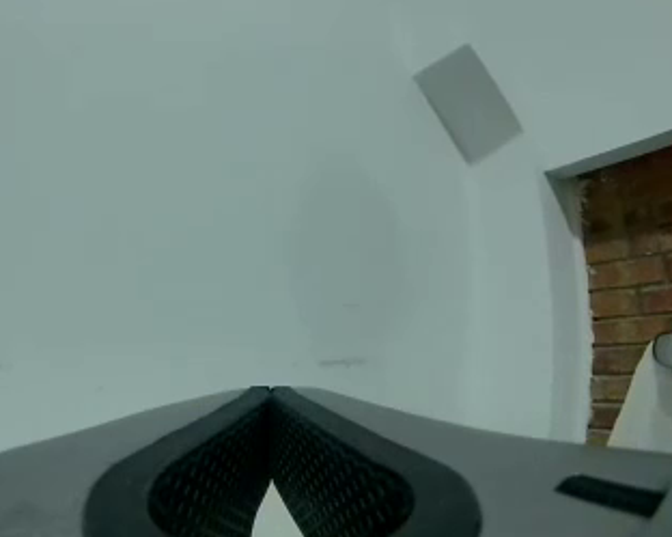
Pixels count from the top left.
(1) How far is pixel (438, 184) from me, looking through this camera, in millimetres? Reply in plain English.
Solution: Pixel (438, 184) appears at a camera distance of 637 mm.
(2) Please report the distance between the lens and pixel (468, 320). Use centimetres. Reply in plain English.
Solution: From the lens, pixel (468, 320) is about 64.4 cm away.
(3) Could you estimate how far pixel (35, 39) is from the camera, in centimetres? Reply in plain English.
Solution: The distance from the camera to pixel (35, 39) is 21.8 cm.
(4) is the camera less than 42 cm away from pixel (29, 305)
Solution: Yes
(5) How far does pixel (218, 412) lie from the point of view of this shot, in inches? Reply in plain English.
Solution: Pixel (218, 412) has a depth from the camera of 3.4 in.
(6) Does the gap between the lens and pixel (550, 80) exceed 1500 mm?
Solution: No
